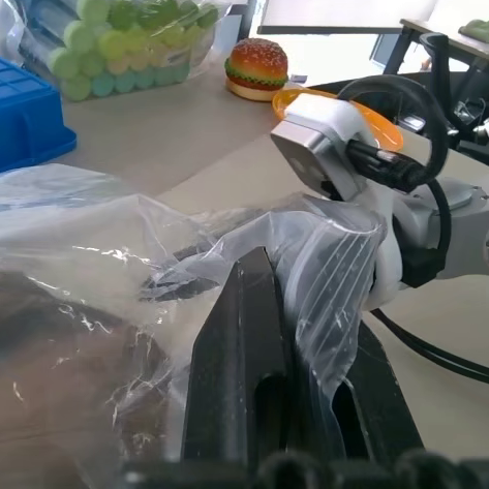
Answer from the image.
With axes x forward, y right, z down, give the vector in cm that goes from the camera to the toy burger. (57.5, 2.7, -25.2)
